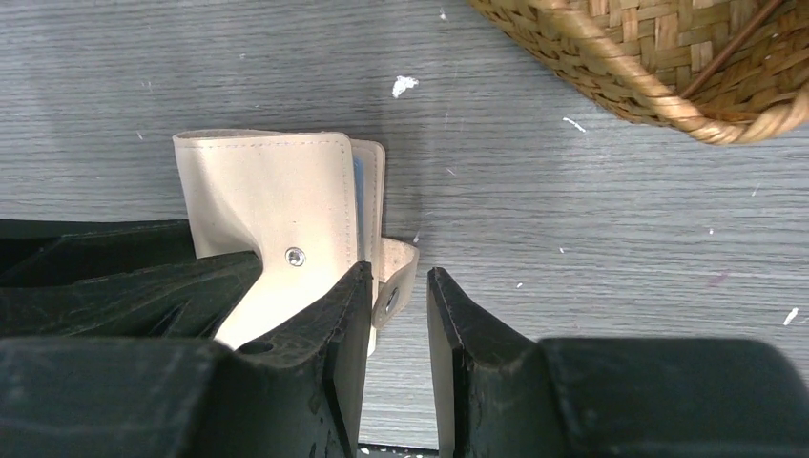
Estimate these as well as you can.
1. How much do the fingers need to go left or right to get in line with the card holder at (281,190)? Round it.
Left by 2 in
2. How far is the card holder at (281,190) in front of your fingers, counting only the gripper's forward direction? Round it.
1 in
